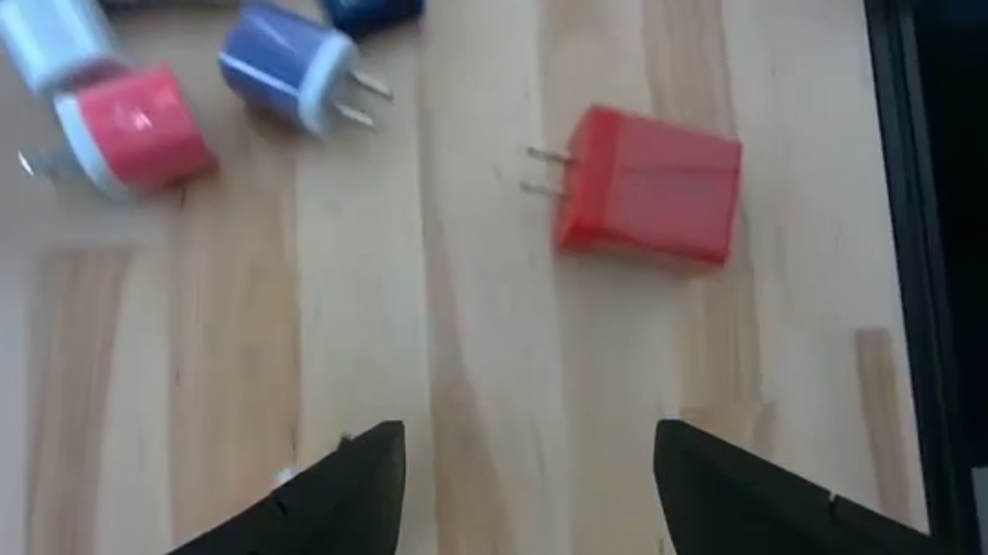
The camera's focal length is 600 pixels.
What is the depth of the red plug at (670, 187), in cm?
19.9
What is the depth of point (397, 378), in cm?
20.5
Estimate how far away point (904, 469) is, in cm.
22.5
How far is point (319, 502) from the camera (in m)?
0.071
